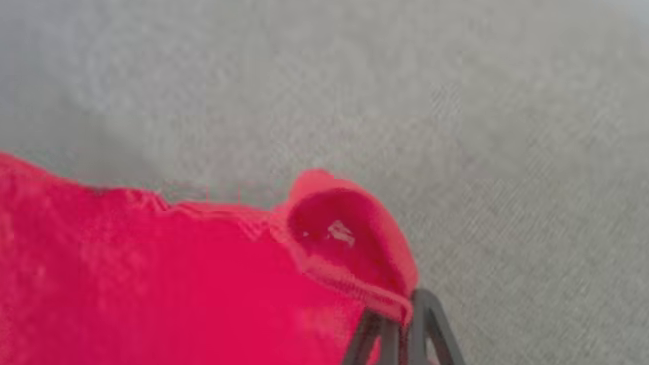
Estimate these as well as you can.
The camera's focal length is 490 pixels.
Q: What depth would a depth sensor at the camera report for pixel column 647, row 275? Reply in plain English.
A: Around 20.1 cm.
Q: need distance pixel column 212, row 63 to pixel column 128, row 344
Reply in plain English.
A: 15.0 cm
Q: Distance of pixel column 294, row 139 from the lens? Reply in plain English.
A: 25.8 cm or so.
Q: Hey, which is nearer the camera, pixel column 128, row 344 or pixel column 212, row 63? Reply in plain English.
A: Pixel column 128, row 344, I think.
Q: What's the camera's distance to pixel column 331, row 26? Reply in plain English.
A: Its depth is about 27.8 cm.
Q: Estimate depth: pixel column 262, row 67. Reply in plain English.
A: Looks like 27.7 cm.
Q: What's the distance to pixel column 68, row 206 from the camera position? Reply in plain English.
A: Looks like 24.4 cm.
